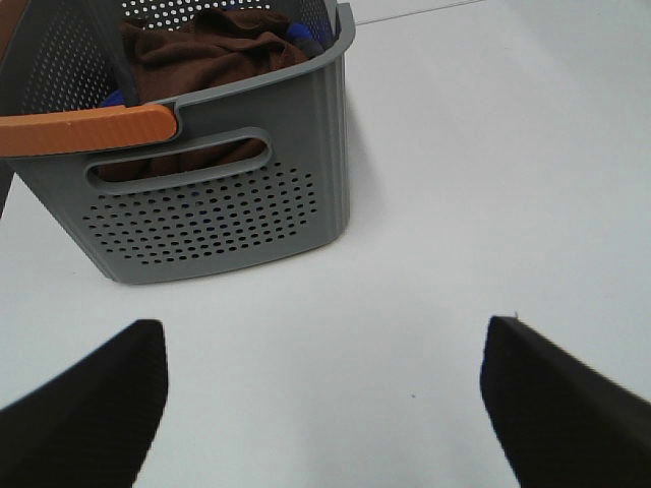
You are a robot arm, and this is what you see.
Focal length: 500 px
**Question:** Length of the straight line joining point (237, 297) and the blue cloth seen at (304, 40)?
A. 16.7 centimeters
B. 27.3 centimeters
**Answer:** B. 27.3 centimeters

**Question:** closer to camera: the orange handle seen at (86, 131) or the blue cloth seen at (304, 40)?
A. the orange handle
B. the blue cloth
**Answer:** A. the orange handle

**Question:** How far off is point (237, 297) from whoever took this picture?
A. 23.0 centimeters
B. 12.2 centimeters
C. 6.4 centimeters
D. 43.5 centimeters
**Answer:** D. 43.5 centimeters

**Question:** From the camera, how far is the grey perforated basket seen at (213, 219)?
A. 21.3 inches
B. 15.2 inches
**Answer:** B. 15.2 inches

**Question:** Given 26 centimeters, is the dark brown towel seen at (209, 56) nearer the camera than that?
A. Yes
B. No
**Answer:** B. No

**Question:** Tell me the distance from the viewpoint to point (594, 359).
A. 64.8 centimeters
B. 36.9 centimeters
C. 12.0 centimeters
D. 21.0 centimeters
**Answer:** B. 36.9 centimeters

